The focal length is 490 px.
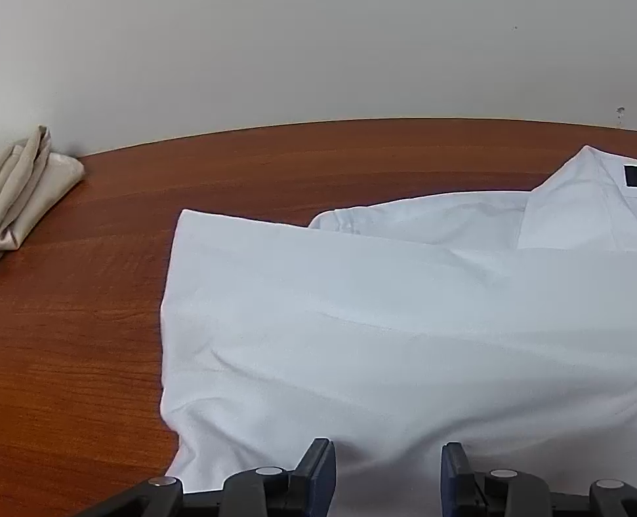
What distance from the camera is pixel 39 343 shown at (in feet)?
0.90

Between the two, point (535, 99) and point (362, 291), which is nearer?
point (362, 291)

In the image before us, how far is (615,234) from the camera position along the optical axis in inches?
9.12

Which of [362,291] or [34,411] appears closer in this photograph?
[362,291]

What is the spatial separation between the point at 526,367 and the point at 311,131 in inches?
12.94

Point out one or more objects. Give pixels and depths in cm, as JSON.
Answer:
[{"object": "bare white wall", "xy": [399, 11], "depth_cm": 37.8}, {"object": "reddish wooden table", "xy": [39, 352], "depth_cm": 26.9}]

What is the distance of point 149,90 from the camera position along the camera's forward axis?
452 millimetres

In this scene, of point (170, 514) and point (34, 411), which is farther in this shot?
point (34, 411)

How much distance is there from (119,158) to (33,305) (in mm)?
214

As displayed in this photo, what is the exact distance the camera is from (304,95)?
0.44 m

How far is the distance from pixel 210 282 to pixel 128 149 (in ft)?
1.17

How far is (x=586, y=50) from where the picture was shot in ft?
1.19

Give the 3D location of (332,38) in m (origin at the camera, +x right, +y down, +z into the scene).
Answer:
(0.007, -0.196, 0.403)

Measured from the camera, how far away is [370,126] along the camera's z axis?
1.417 feet

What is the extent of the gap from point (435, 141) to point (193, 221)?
0.25 meters

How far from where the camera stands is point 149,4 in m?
0.40

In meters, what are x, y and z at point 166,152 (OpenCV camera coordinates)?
(-0.150, -0.107, 0.460)

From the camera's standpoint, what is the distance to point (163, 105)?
46.2 cm
